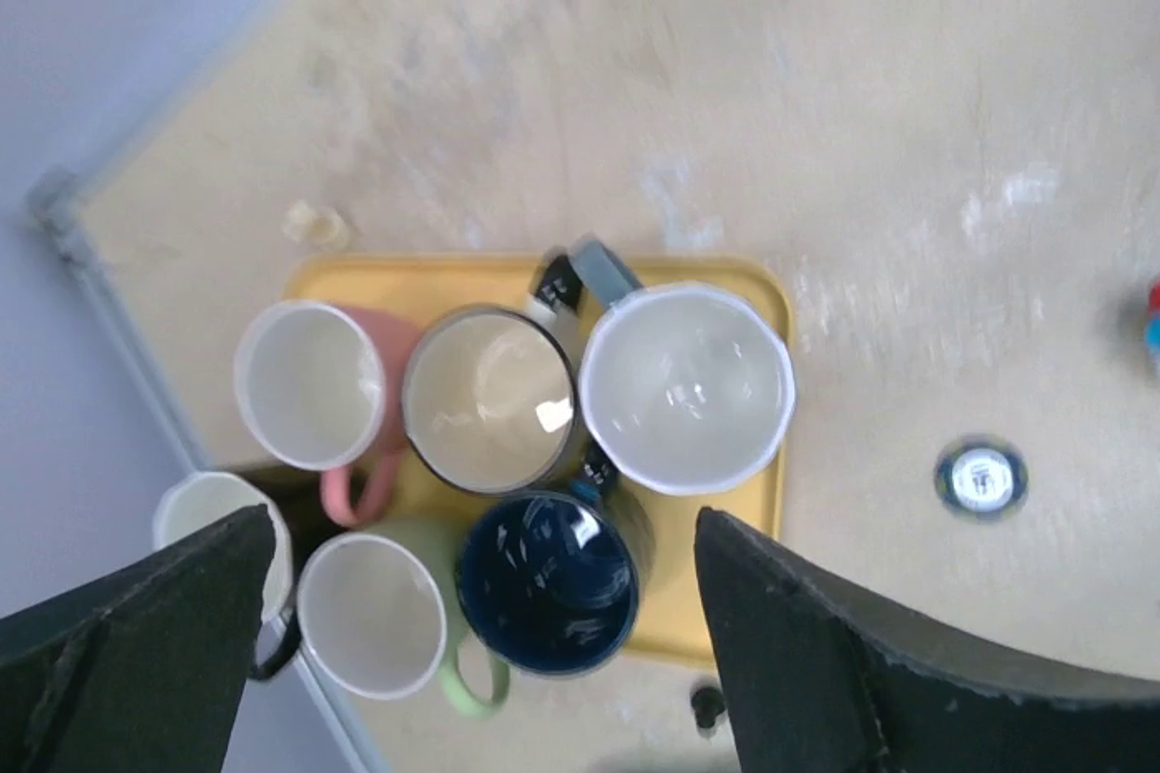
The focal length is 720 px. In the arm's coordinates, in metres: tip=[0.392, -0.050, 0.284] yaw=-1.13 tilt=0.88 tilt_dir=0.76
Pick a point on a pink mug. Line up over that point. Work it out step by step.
Pink mug: at (321, 353)
Where the gripper would land: (628, 459)
Error right in the picture ≈ -0.159 m
Error up in the picture ≈ 0.045 m
Picture right, in the arm's axes = (cos(yaw), sin(yaw)) = (cos(-1.13), sin(-1.13)) = (0.427, -0.904)
Picture up, in the arm's axes = (-sin(yaw), cos(yaw)) = (0.904, 0.427)
Move = error right × picture right + error up × picture up = -0.159 × (0.427, -0.904) + 0.045 × (0.904, 0.427) = (-0.027, 0.163) m
New position = tip + move = (0.392, -0.050) + (-0.027, 0.163) = (0.365, 0.113) m
Length of the move = √((-0.027)² + 0.163²) = 0.165 m
Lined up before moving (within 0.02 m)? 0.165 ≥ 0.02, so no
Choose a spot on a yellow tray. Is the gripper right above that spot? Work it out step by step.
Yellow tray: at (414, 286)
Where the gripper would land: (628, 459)
Error right in the picture ≈ -0.153 m
Error up in the picture ≈ 0.090 m
Picture right, in the arm's axes = (cos(yaw), sin(yaw)) = (cos(-1.13), sin(-1.13)) = (0.427, -0.904)
Picture up, in the arm's axes = (-sin(yaw), cos(yaw)) = (0.904, 0.427)
Move = error right × picture right + error up × picture up = -0.153 × (0.427, -0.904) + 0.090 × (0.904, 0.427) = (0.016, 0.177) m
New position = tip + move = (0.392, -0.050) + (0.016, 0.177) = (0.408, 0.127) m
Length of the move = √(0.016² + 0.177²) = 0.178 m
Lined up (within 0.02 m)? 0.178 ≥ 0.02, so no
